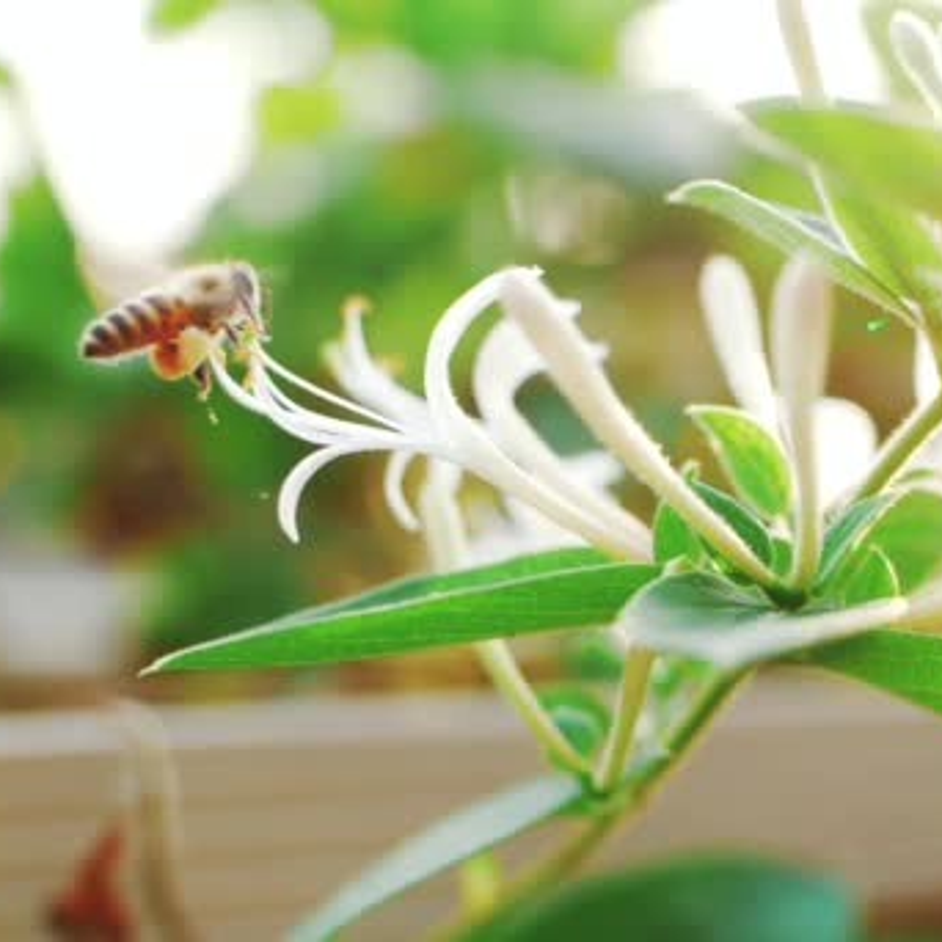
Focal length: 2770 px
### Tell me which of the white flower tube at (802, 398) and the spot at pixel (185, 342) sits nearer to the lens.
The white flower tube at (802, 398)

### is the honeybee at (183, 320) closer than 150 millimetres to the camera
Reply YES or NO.
NO

### At what distance from the camera does the spot at pixel (747, 494) appear (mm)?
201 millimetres

### Find the distance between the honeysuckle flower at (433, 425) and the camera. Measure in mm.
200 millimetres

### depth from camera for the green leaf at (422, 618)
Measure in mm.
185 millimetres

### What distance is the spot at pixel (869, 128) from the camera at (mm)?
165 millimetres

